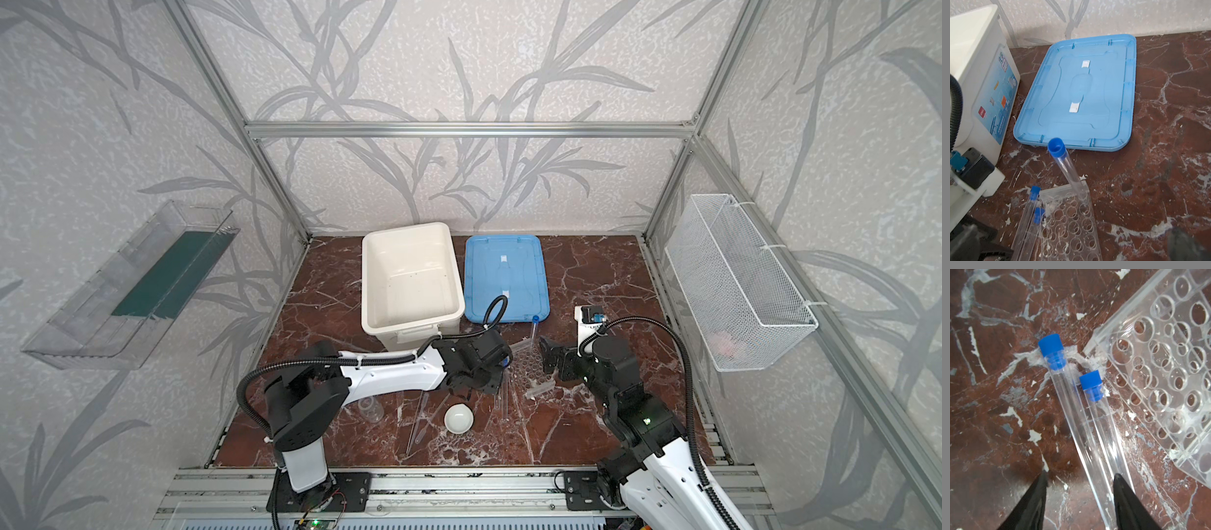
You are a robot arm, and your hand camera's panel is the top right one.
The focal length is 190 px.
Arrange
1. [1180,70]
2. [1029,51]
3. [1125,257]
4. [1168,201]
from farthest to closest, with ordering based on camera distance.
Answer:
[1029,51] > [1180,70] > [1168,201] > [1125,257]

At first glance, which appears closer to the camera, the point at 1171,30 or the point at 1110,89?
the point at 1110,89

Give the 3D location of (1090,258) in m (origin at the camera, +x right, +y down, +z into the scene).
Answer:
(0.013, 0.165, 0.263)

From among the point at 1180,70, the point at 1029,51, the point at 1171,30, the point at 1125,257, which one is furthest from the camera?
the point at 1029,51

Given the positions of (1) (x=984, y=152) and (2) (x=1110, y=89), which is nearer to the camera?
(1) (x=984, y=152)

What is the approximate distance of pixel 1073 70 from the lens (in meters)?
0.489

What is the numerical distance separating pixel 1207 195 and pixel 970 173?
1.022ft

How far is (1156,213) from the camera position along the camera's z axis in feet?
0.918

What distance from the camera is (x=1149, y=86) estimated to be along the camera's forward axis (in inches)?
16.34

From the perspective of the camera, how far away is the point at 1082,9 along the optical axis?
0.538 meters

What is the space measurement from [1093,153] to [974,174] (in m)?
0.207

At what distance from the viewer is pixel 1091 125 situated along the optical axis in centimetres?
38.2

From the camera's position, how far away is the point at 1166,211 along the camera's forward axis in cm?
27.9

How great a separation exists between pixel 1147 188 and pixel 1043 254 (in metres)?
0.181

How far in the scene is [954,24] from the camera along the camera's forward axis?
43.2 centimetres

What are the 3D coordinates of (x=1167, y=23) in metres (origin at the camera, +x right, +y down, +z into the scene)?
(0.234, -0.272, 0.522)

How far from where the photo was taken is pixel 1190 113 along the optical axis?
358 millimetres

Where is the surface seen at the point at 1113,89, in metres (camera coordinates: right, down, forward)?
(0.071, -0.086, 0.422)

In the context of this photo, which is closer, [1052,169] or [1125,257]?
[1125,257]

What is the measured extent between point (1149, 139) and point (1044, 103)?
0.794ft

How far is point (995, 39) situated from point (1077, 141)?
10.45 inches

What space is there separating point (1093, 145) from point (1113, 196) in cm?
9.2

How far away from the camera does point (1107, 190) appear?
31.1cm
